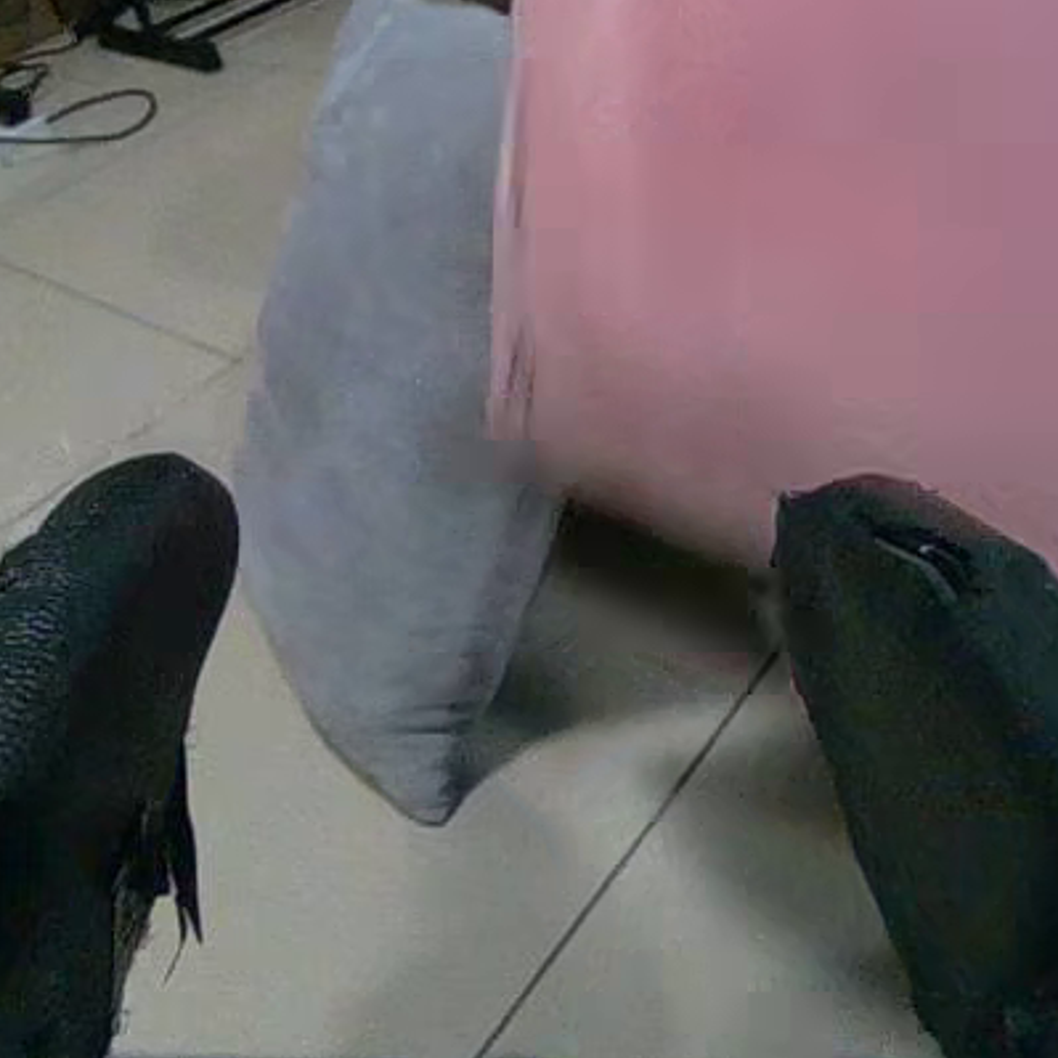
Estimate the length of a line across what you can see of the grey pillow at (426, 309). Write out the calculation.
Actual size ≈ 40.6 cm
Opposite edges: (352, 763), (476, 9)
Size in pixels = √((476 − 352)² + (763 − 9)²) = 764 px
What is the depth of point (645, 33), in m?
0.284
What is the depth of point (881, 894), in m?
0.083
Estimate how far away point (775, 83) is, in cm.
26.3
